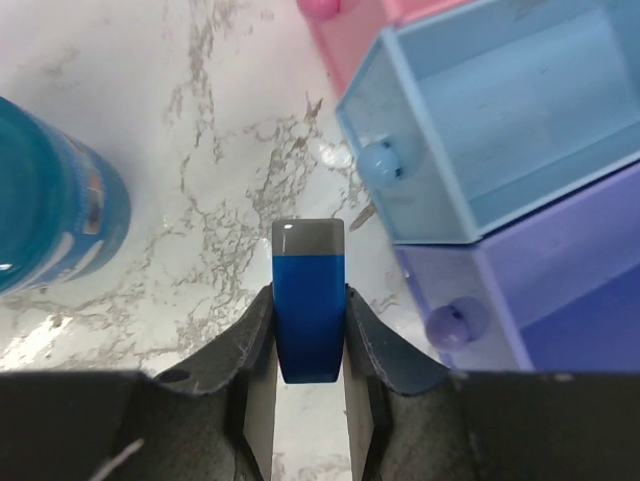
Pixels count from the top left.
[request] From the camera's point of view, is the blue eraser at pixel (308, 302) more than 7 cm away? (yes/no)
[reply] yes
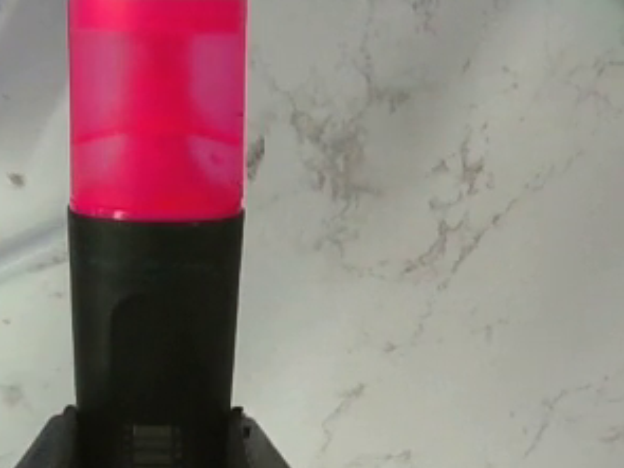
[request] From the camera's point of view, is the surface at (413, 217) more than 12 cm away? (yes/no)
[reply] yes
